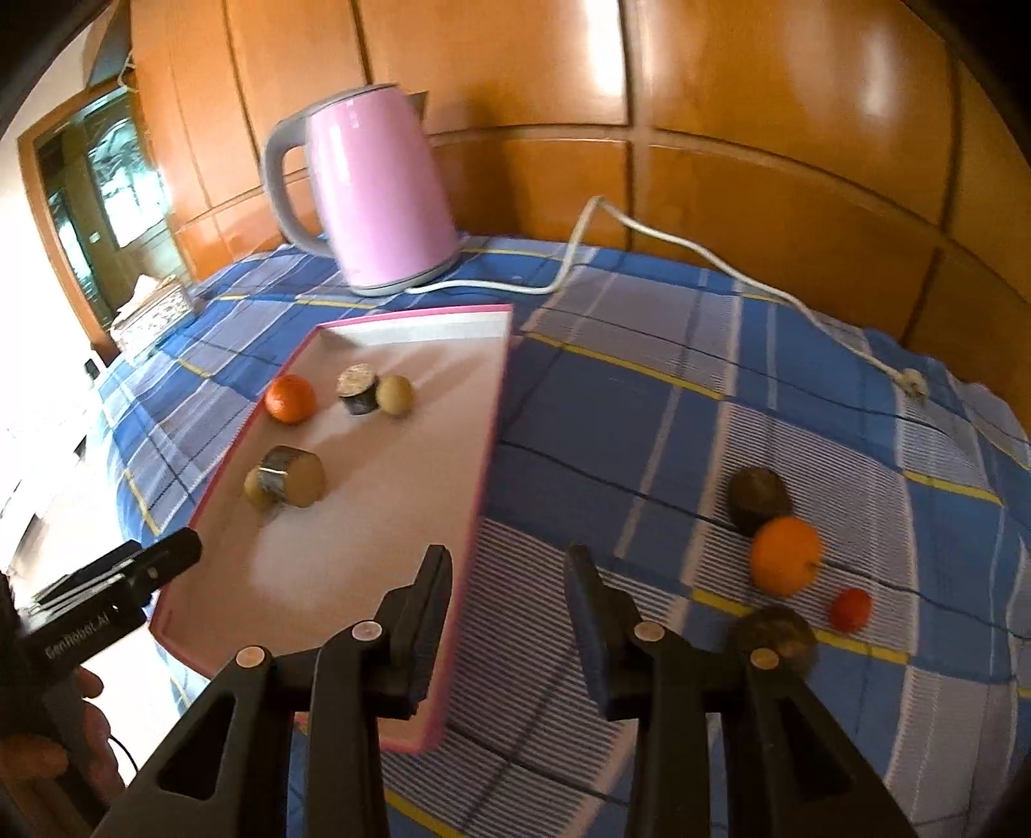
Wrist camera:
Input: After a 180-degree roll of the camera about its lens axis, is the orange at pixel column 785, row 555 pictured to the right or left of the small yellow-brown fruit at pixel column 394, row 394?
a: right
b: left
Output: b
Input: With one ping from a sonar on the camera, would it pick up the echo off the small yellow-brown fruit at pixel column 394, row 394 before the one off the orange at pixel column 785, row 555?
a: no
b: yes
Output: a
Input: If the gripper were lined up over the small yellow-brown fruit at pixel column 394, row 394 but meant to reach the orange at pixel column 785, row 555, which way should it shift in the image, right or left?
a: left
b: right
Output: b
